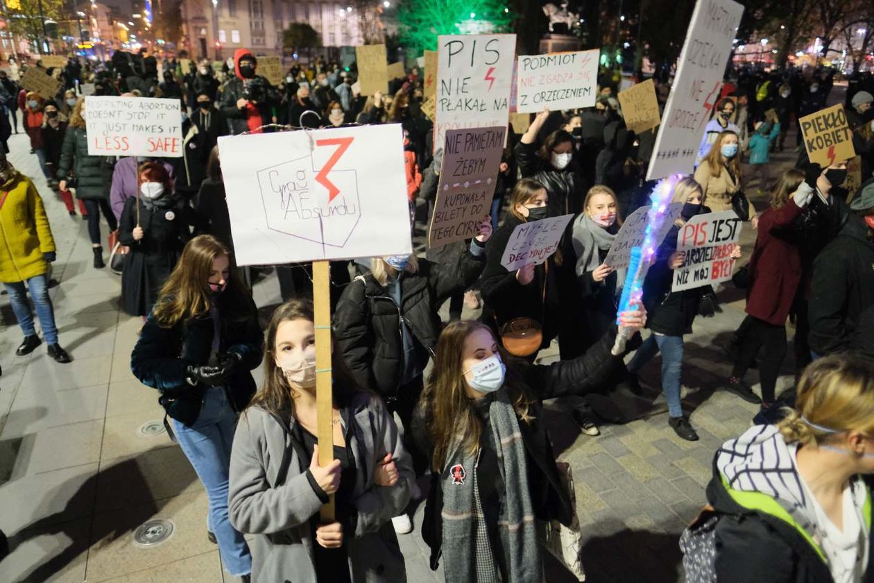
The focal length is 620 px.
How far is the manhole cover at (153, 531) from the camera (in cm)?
395.3
